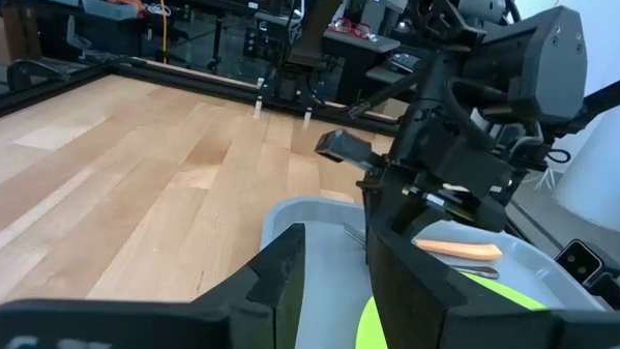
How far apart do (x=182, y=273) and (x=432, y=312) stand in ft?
0.868

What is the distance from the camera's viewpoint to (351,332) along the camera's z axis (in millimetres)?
269

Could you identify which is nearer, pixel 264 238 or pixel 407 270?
pixel 407 270

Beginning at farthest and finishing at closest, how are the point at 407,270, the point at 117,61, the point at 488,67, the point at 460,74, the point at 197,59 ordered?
the point at 197,59, the point at 117,61, the point at 460,74, the point at 488,67, the point at 407,270

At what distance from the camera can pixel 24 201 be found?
315 millimetres

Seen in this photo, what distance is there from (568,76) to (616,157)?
137.78 inches

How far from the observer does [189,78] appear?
0.772 m

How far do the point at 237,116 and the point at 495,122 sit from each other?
505 millimetres

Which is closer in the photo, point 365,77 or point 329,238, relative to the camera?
point 329,238

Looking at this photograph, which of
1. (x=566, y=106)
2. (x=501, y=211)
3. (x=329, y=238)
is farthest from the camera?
(x=329, y=238)

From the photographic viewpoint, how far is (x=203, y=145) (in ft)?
1.704

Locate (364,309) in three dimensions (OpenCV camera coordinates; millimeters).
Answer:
(44, 108, 268)

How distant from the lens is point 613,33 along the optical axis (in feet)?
8.368

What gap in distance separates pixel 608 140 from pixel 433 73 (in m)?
3.517

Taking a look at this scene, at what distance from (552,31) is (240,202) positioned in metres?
0.328

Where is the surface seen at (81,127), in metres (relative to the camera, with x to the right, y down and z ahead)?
(-0.330, -0.067, 0.476)

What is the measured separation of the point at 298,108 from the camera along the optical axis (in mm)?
741

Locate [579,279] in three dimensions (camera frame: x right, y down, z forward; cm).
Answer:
(30.3, 11.8, 37.5)

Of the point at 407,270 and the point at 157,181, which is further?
the point at 157,181

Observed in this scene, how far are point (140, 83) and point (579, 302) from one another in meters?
0.812

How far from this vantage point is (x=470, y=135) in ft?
0.824

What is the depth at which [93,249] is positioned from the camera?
0.931ft

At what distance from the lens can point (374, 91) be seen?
113.7cm
